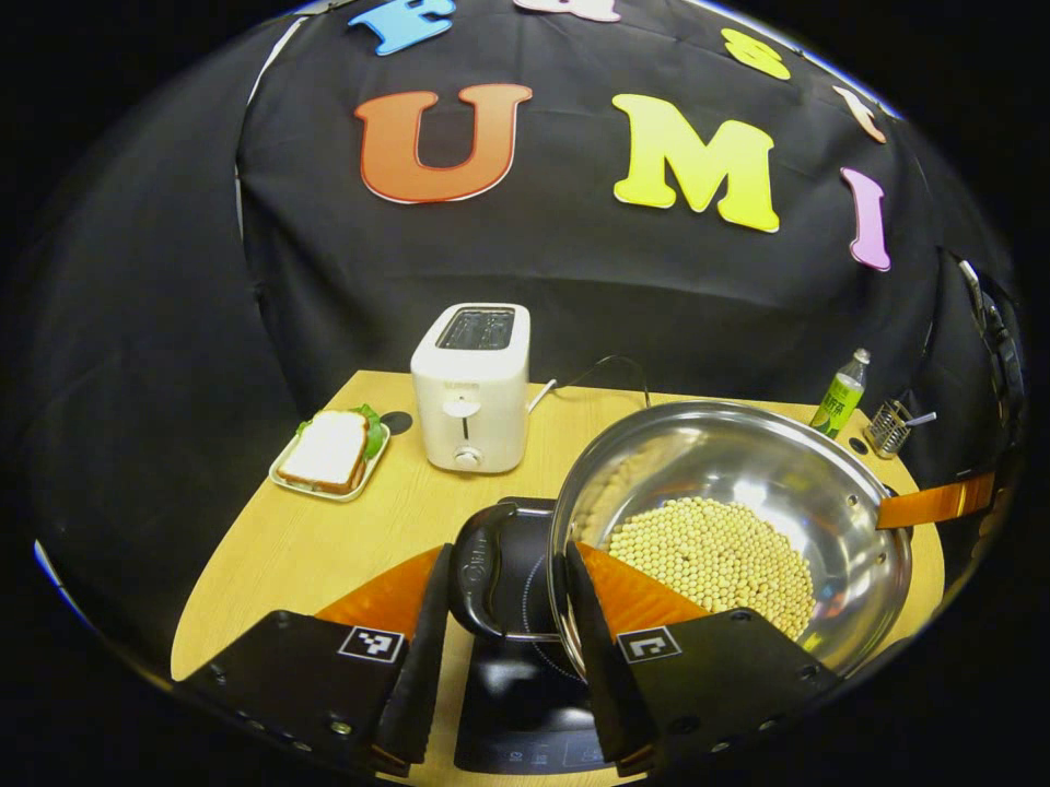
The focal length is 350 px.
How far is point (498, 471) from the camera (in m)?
0.391
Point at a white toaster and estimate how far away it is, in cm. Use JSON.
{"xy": [473, 351], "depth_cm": 34.4}
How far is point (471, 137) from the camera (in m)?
0.400
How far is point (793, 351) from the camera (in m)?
0.611
